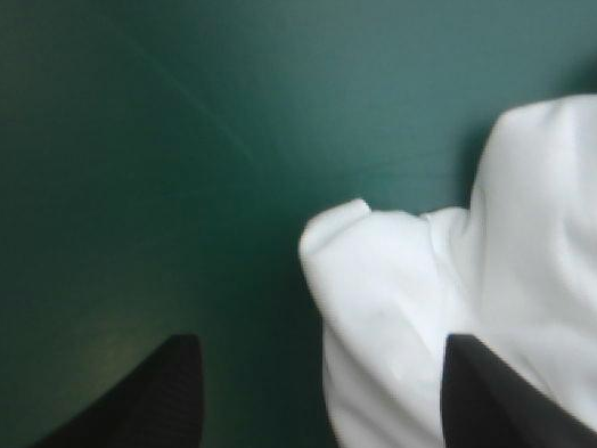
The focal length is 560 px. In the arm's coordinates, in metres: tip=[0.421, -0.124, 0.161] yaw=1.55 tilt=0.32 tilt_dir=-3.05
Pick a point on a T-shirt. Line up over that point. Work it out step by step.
T-shirt: at (577, 243)
Going straight down, the gripper lands at: (332, 327)
Error right in the image ≈ 0.070 m
Error up in the image ≈ 0.022 m
Image right, in the arm's axes = (cos(yaw), sin(yaw)) = (cos(1.55), sin(1.55)) = (0.021, 1.000)
Image up, in the arm's axes = (-sin(yaw), cos(yaw)) = (-1.000, 0.021)
Move = error right × image right + error up × image up = 0.070 × (0.021, 1.000) + 0.022 × (-1.000, 0.021) = (-0.021, 0.070) m
New position = tip + move = (0.421, -0.124) + (-0.021, 0.070) = (0.400, -0.054) m
Length of the move = √((-0.021)² + 0.070²) = 0.073 m
Lined up to begin with (within 0.02 m)? 0.073 ≥ 0.02, so no
